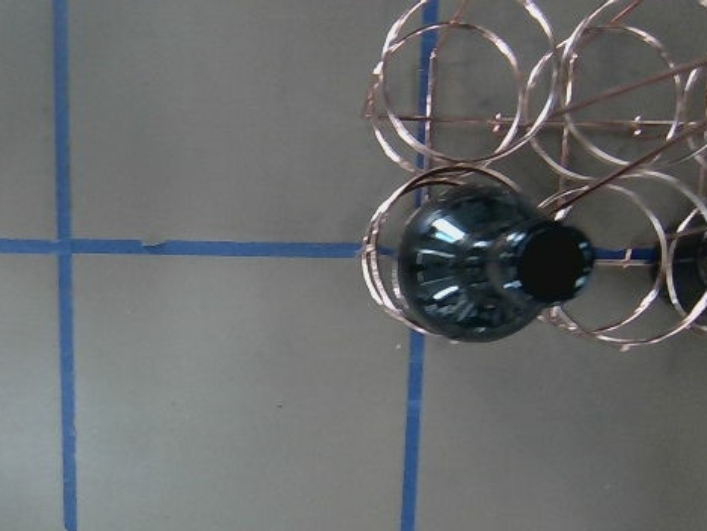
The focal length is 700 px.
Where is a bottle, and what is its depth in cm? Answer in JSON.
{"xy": [484, 260], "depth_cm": 25.5}
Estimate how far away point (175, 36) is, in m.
0.46
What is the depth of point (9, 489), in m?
0.51
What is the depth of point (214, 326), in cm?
48.5
